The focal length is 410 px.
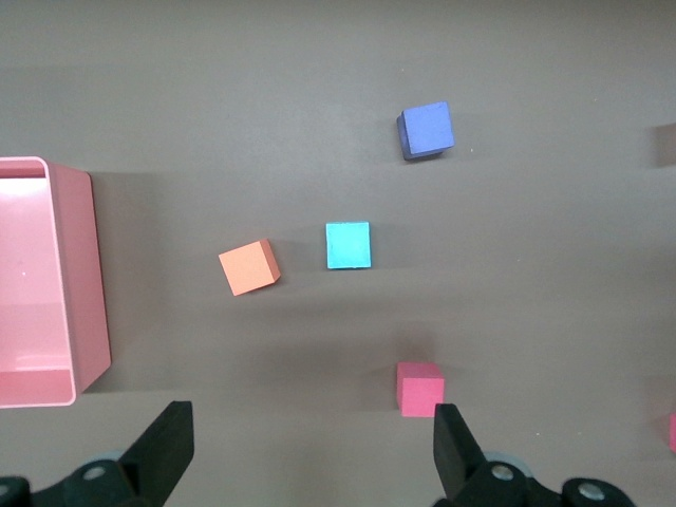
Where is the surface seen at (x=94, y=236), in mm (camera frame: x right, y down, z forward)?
(-363, -32, 597)

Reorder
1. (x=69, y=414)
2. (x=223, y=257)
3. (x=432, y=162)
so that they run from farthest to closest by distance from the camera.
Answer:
(x=69, y=414), (x=432, y=162), (x=223, y=257)

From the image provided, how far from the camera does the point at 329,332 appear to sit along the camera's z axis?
0.629 meters

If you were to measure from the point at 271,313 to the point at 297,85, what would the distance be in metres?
0.336

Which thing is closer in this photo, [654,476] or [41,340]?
[41,340]

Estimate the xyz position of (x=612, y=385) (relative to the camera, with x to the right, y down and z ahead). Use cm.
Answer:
(42.9, 20.1, 64.3)

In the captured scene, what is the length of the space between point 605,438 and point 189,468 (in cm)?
67.4

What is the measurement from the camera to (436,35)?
0.574m

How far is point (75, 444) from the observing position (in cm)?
64.9

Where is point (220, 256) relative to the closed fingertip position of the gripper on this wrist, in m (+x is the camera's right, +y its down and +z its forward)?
(-0.153, -0.065, 0.388)

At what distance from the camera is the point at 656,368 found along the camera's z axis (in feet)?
2.101

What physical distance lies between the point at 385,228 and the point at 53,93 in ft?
1.686

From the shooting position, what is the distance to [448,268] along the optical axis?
0.617m

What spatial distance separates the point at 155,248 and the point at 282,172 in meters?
0.222

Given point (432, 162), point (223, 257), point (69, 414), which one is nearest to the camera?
point (223, 257)

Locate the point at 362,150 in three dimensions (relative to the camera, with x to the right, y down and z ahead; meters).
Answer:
(0.031, -0.156, 0.594)

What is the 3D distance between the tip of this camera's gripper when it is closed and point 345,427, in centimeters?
52.7

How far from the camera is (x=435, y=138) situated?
0.534m

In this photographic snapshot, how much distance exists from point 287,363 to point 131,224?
31.5cm

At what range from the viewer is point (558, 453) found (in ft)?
2.157

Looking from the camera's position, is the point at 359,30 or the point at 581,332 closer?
the point at 359,30

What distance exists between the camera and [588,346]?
0.635 m

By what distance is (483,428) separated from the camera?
651mm

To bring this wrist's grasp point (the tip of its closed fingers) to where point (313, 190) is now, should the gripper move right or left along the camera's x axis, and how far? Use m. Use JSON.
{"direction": "left", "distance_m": 0.031}

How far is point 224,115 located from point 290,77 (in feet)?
0.359

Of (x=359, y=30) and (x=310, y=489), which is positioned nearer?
(x=359, y=30)

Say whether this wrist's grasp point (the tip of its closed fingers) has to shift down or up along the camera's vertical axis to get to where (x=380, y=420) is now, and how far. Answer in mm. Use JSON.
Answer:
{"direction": "down", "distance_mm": 196}
